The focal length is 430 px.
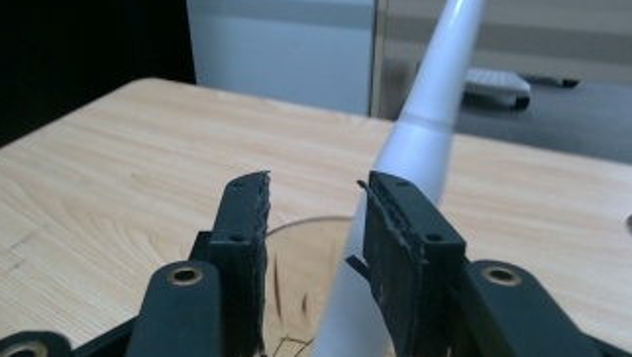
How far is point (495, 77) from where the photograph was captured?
5.871ft

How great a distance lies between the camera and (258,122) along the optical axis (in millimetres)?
435

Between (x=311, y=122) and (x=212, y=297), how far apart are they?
0.378 metres

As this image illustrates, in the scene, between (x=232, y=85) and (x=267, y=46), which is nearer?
(x=267, y=46)

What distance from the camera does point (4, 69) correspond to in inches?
42.64

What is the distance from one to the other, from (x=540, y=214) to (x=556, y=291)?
7.2 cm

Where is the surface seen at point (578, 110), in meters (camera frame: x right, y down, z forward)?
(1.047, -0.272, 1.802)

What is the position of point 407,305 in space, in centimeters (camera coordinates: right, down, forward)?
(1.7, 2.3, 7.9)

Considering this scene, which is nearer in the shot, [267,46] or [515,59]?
[515,59]

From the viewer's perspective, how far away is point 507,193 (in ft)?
1.108

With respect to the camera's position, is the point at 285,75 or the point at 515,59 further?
the point at 285,75

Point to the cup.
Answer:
(297, 240)

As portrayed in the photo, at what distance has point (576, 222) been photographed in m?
0.310

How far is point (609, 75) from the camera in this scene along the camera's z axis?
3.936 ft

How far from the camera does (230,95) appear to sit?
491 millimetres

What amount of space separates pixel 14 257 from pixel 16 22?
111.7cm

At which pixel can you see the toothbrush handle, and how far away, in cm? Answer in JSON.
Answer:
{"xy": [436, 93], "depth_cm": 12.7}

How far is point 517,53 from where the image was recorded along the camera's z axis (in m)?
1.257

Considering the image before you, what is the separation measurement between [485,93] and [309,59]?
2.605 ft
